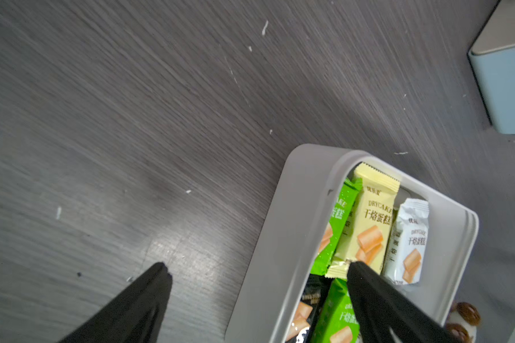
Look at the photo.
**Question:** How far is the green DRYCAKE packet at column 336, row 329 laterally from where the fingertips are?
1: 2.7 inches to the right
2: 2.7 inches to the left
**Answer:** 1

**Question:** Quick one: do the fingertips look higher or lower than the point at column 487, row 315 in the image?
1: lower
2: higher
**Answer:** 2

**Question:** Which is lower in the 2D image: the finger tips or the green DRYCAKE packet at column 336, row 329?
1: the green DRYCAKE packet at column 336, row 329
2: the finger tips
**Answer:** 1

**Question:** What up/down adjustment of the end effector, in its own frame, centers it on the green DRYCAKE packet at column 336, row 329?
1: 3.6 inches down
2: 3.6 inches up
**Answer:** 1

